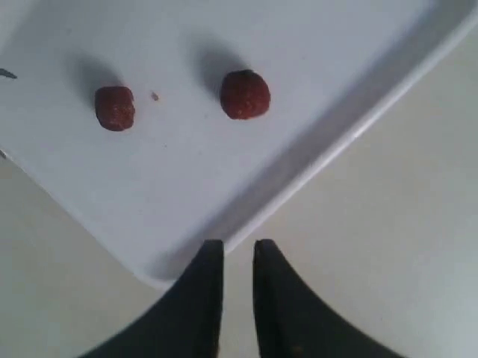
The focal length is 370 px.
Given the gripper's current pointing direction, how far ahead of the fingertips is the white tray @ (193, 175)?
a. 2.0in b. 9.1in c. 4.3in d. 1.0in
c
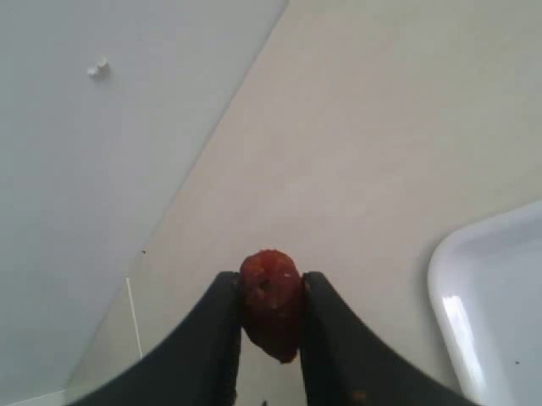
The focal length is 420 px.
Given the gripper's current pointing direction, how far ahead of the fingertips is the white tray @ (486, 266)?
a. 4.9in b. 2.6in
b
